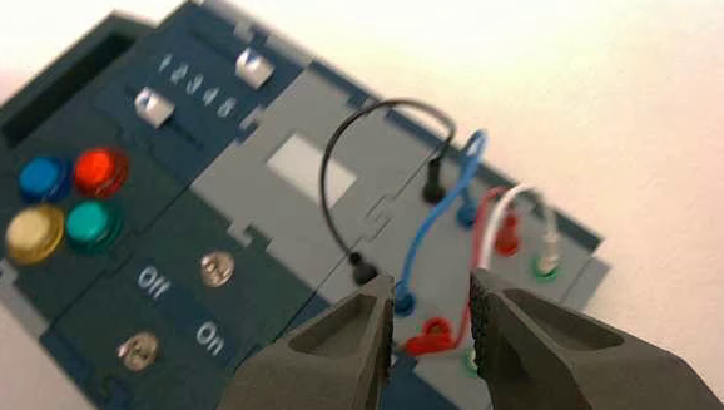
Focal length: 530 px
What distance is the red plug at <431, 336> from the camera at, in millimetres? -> roughly 251 millimetres
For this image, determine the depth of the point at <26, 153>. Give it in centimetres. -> roughly 33.3 centimetres
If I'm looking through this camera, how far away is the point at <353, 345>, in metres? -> roughly 0.091 metres
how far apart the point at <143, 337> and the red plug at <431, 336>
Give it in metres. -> roughly 0.143 metres
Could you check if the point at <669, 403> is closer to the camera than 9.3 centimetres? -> yes
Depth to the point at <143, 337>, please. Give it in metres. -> roughly 0.272 metres
